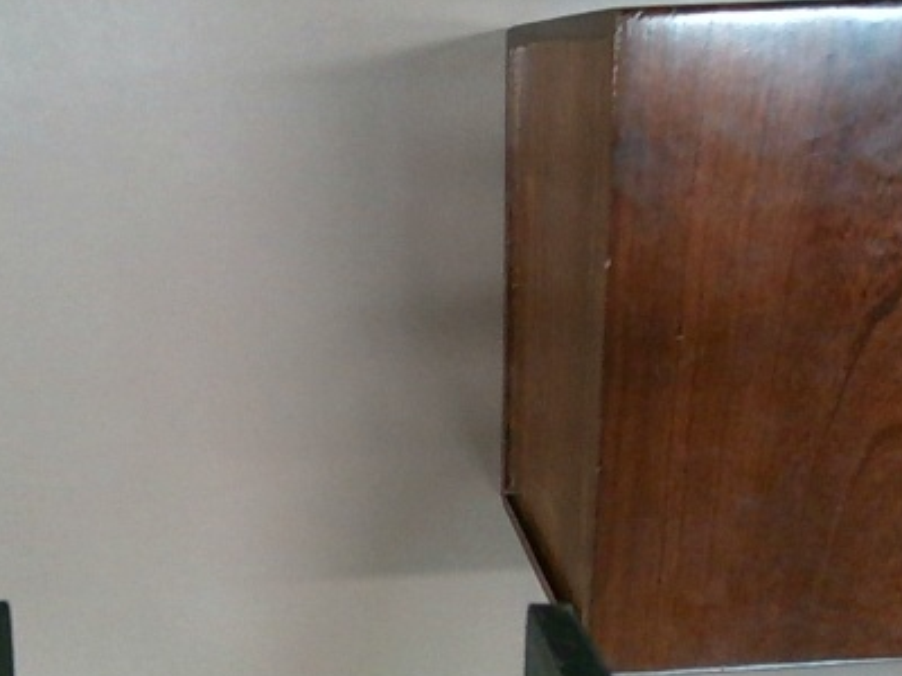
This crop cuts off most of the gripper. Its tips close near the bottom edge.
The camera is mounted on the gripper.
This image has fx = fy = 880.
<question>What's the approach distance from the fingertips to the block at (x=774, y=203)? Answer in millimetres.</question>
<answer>around 248mm</answer>
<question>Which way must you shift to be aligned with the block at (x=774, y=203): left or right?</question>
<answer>right</answer>
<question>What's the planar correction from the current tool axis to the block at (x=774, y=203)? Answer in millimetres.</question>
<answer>219mm right and 95mm up</answer>
